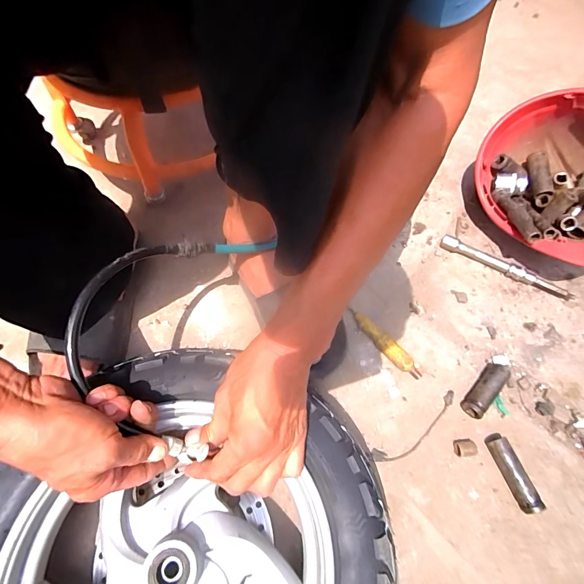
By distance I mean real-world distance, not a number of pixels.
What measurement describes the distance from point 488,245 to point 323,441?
45.5cm

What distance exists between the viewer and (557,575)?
1.227ft

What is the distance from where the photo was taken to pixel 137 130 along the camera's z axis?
0.474 meters

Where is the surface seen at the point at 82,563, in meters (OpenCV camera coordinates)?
(-0.210, 0.271, 0.351)

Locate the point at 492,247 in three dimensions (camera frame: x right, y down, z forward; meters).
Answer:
(0.338, -0.074, 0.596)

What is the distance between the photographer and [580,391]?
47.4 centimetres

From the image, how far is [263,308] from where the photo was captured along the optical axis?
0.461 metres

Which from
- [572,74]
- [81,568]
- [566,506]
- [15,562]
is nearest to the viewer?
[15,562]

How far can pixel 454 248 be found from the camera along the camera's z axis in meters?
0.578

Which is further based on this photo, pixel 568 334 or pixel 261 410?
pixel 568 334

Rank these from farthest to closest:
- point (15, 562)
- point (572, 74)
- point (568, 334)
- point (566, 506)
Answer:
point (572, 74)
point (568, 334)
point (566, 506)
point (15, 562)

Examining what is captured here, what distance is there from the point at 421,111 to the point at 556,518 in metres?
0.465

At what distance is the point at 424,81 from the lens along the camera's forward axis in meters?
0.250

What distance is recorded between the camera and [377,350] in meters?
0.489

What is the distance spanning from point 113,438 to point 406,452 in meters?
0.329

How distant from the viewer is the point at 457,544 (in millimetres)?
383

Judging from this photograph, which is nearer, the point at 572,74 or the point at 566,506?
the point at 566,506

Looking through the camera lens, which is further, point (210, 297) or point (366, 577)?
point (210, 297)

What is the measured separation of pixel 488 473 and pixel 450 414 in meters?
0.074

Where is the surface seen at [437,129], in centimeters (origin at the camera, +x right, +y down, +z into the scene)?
(10.6, -11.9, 25.9)

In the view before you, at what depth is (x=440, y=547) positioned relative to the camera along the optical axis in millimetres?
382

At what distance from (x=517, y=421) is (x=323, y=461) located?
0.931ft

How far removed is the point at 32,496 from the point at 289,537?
0.251 metres
